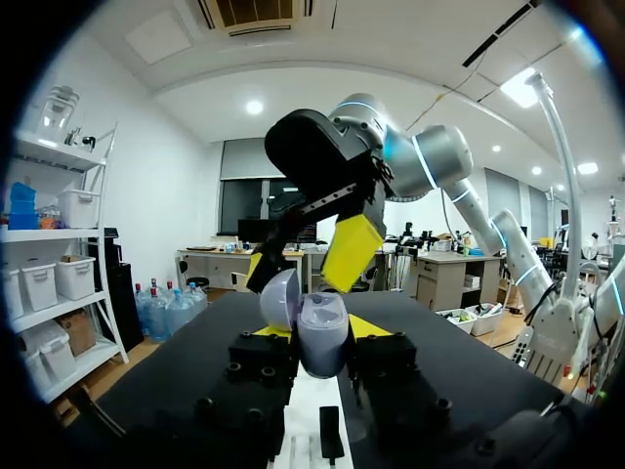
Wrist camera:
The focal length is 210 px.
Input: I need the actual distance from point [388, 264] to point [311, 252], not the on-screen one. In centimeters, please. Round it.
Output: Approx. 104 cm.
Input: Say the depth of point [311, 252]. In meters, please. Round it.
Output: Approx. 2.50 m.
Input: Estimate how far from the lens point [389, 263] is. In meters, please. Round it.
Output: Approx. 2.62 m.
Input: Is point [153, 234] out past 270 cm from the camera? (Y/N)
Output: N.
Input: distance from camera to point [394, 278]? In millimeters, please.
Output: Approx. 2593 mm.
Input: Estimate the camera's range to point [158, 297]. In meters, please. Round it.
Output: Approx. 1.32 m.
